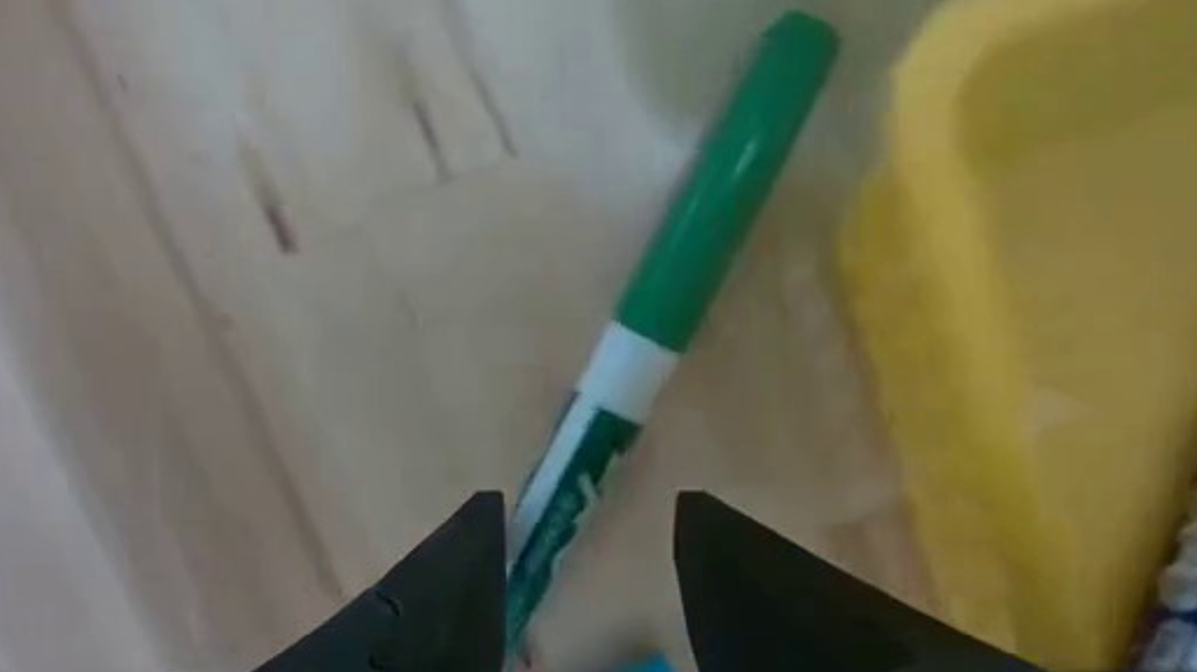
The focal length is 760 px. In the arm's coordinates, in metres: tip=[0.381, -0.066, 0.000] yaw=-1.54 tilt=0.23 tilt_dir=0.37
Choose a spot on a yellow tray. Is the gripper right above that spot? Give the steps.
Yellow tray: pixel (1041, 313)
Going straight down, the gripper lands at: (589, 504)
Gap right in the picture ≈ 0.065 m
Gap up in the picture ≈ 0.030 m
Picture right, in the arm's axes = (cos(yaw), sin(yaw)) = (cos(-1.54), sin(-1.54)) = (0.031, -1.000)
Picture up, in the arm's axes = (-sin(yaw), cos(yaw)) = (1.000, 0.031)
Move = gap right × picture right + gap up × picture up = 0.065 × (0.031, -1.000) + 0.030 × (1.000, 0.031) = (0.032, -0.064) m
New position = tip + move = (0.381, -0.066) + (0.032, -0.064) = (0.413, -0.130) m
Length of the move = √(0.032² + (-0.064)²) = 0.072 m
Lined up (within 0.02 m)? 0.072 ≥ 0.02, so no
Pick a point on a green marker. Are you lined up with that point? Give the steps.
Green marker: pixel (668, 290)
Going straight down, the gripper lands at: (589, 504)
Gap right in the picture ≈ 0.011 m
Gap up in the picture ≈ 0.033 m
Picture right, in the arm's axes = (cos(yaw), sin(yaw)) = (cos(-1.54), sin(-1.54)) = (0.031, -1.000)
Picture up, in the arm's axes = (-sin(yaw), cos(yaw)) = (1.000, 0.031)
Move = gap right × picture right + gap up × picture up = 0.011 × (0.031, -1.000) + 0.033 × (1.000, 0.031) = (0.033, -0.010) m
New position = tip + move = (0.381, -0.066) + (0.033, -0.010) = (0.414, -0.076) m
Length of the move = √(0.033² + (-0.010)²) = 0.034 m
Lined up (within 0.02 m)? 0.034 ≥ 0.02, so no
